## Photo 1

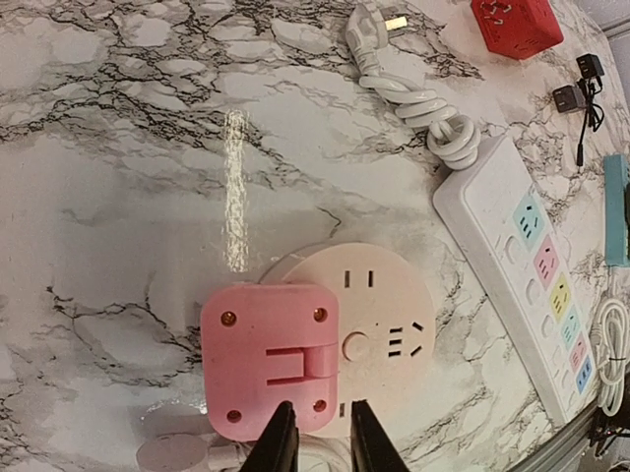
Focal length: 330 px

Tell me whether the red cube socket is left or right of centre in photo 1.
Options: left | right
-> right
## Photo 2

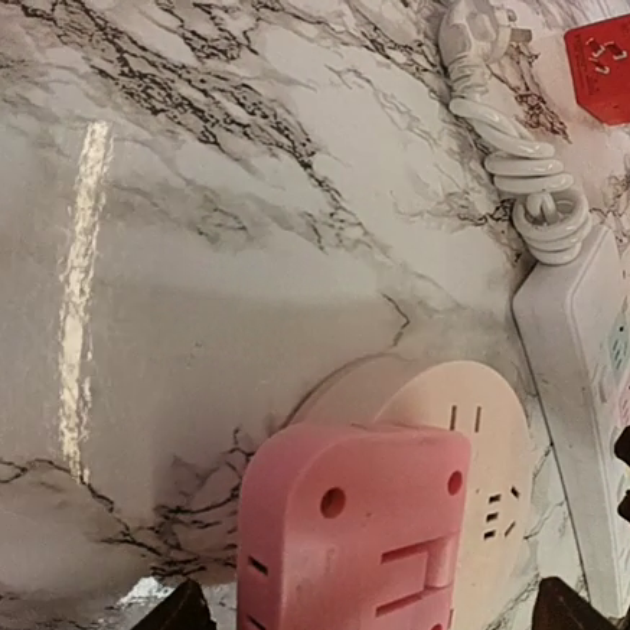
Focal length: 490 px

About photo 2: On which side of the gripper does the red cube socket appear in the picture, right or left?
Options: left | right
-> right
